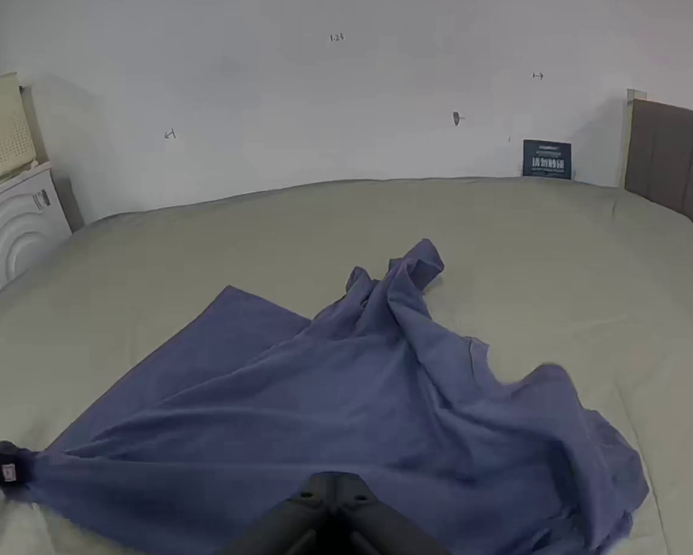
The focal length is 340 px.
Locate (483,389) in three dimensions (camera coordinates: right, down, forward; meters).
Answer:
(0.111, 0.087, 0.251)

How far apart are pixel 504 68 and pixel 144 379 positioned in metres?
1.175

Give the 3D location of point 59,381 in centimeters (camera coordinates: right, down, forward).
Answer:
(-40.3, 12.9, 35.2)

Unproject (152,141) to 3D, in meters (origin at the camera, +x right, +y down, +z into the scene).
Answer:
(-0.720, -0.537, 1.105)

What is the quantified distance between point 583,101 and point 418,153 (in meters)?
0.601

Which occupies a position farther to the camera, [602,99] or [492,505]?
[602,99]

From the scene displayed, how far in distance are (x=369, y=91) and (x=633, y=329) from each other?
0.942m

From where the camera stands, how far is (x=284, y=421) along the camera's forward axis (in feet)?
0.867

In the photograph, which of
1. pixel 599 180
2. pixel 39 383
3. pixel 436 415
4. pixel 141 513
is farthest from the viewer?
pixel 599 180

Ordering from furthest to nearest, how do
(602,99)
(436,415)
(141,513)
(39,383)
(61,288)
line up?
(602,99) > (61,288) > (39,383) > (436,415) > (141,513)

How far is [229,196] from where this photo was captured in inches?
46.14

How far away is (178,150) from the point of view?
1.114m

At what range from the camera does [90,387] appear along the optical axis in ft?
1.105

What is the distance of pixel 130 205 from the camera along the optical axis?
1241mm

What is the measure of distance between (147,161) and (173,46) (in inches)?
17.71

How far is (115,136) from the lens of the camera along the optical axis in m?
1.103

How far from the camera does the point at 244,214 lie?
867 millimetres

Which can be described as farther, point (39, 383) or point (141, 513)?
point (39, 383)

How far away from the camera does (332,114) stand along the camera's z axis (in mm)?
1012

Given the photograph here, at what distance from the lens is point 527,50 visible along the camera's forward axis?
826 mm

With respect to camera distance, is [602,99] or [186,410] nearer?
[186,410]

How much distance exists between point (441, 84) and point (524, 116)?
0.278 meters

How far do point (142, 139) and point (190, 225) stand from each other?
576mm
